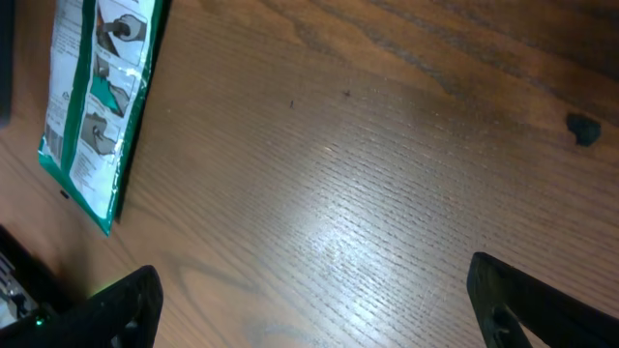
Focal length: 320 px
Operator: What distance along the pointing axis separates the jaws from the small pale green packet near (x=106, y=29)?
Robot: About 204 millimeters
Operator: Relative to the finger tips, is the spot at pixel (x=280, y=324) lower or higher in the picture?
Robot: Lower
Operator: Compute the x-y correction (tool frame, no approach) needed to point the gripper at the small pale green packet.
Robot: Left by 163 millimeters, up by 72 millimeters
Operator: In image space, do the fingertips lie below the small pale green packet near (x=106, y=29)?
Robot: Yes
